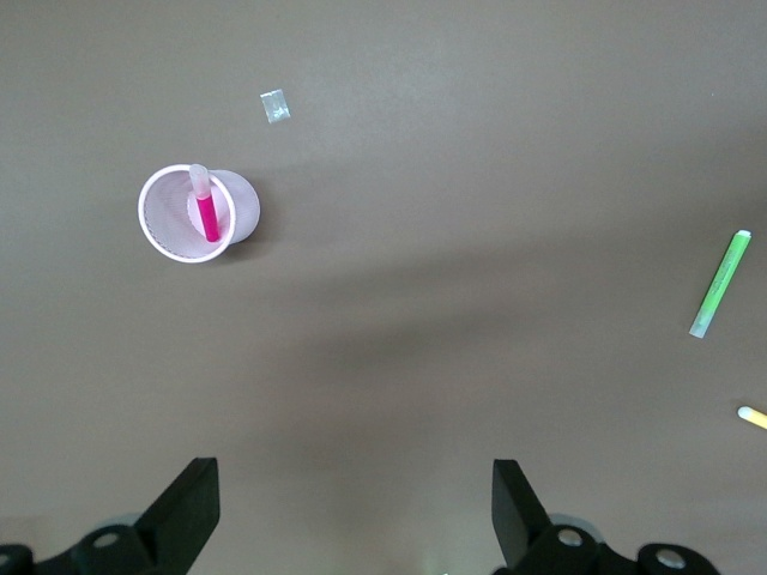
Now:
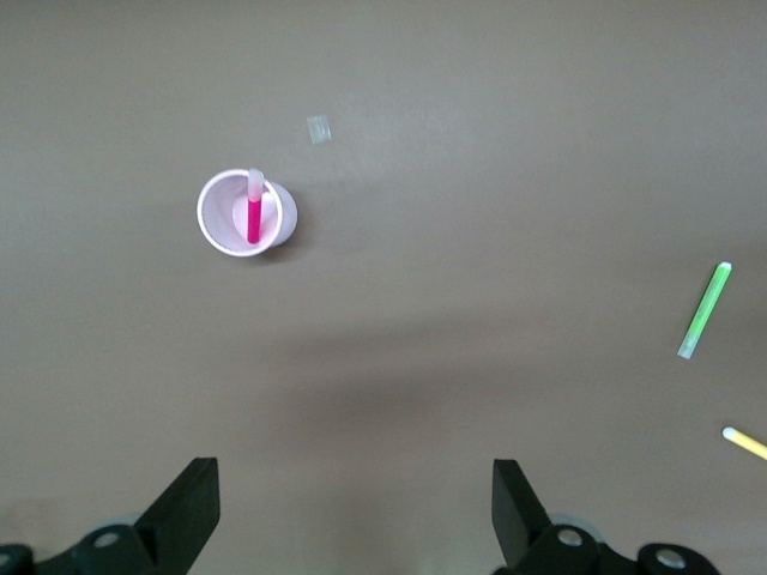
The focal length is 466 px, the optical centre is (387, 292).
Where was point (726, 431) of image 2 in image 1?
[742, 411]
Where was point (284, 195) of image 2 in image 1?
[241, 186]
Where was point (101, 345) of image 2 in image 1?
[64, 359]
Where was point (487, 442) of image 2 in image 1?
[484, 430]
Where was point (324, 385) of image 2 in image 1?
[306, 386]
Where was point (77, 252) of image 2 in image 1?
[23, 261]
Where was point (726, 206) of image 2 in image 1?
[747, 166]
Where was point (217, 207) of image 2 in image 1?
[165, 207]
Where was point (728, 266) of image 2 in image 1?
[746, 235]
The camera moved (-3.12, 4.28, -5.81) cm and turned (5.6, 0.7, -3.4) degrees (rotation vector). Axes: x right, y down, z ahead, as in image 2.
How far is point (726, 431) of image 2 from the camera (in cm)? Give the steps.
In image 1: (742, 411)
Lens distortion: small
Corrected for the turn = (742, 411) rotated by (-5.6, -0.7, 3.4) degrees = (735, 481)
Disparity in y = 481 - 431 = 50 px
Pixels from centre = 481 - 292 = 189 px
Depth = (focal length · move down - pixels from centre · move ahead) / disparity = (466 · 4.28 - 189 · (-5.81)) / 50 = (1994.48 - (-1098.09)) / 50 = 3092.57 / 50 = 61.9 cm
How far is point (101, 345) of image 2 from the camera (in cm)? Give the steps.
In image 1: (64, 359)
Lens distortion: small
Corrected for the turn = (64, 359) rotated by (-5.6, -0.7, 3.4) degrees = (45, 387)
Disparity in x = 45 - 101 = -56 px
Pixels from centre = 45 - 387 = -342 px
Depth = (focal length · move right - pixels from centre · move ahead) / disparity = (466 · (-3.12) - (-342) · (-5.81)) / (-56) = (-1453.92 - 1987.02) / (-56) = -3440.94 / (-56) = 61.4 cm
